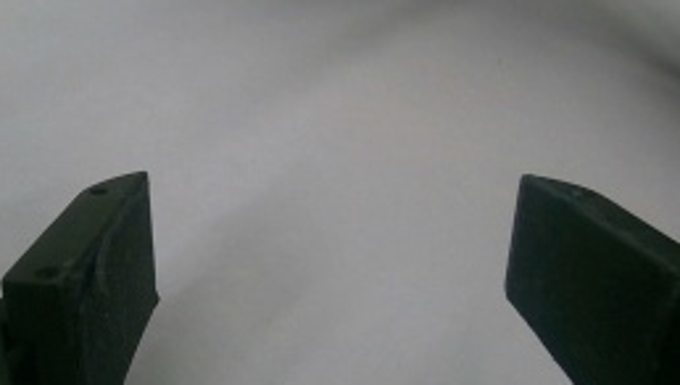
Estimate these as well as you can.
Query: For pixel (673, 170) and pixel (127, 164), whose distance to the camera is larger?
Result: Pixel (673, 170) is further.
Query: Which one's further back, pixel (602, 148) or pixel (164, 112)?
Result: Farther: pixel (602, 148)
Query: What depth would a depth sensor at the camera report for pixel (417, 370)?
Result: Looks like 15.7 centimetres.
Query: i need the depth for pixel (639, 349)
Result: Maybe 7.6 centimetres.
Query: please estimate depth for pixel (586, 370)
Result: It's about 8.6 centimetres away.
